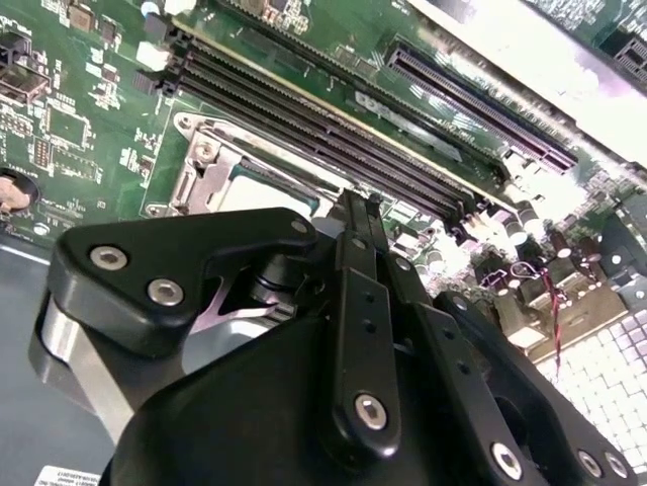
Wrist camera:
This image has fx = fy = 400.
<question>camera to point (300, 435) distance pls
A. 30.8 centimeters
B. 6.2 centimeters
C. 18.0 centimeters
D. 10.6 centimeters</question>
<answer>B. 6.2 centimeters</answer>
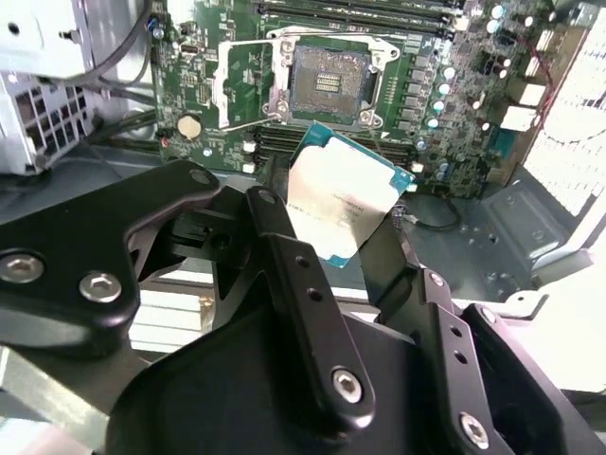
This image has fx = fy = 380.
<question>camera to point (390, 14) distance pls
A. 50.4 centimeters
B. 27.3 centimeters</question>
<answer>B. 27.3 centimeters</answer>
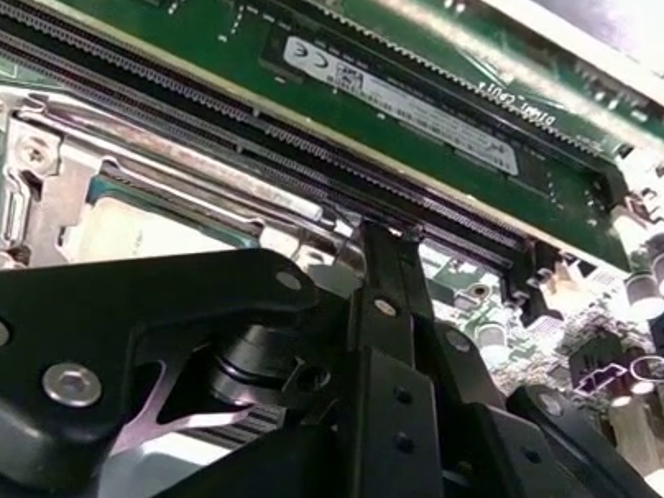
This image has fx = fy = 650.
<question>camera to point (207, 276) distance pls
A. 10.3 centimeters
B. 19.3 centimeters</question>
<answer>A. 10.3 centimeters</answer>
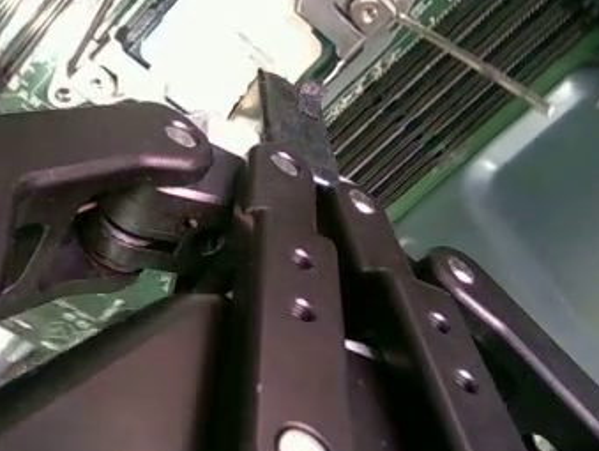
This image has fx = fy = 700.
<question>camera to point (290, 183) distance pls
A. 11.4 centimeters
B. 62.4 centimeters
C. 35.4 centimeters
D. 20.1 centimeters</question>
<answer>A. 11.4 centimeters</answer>
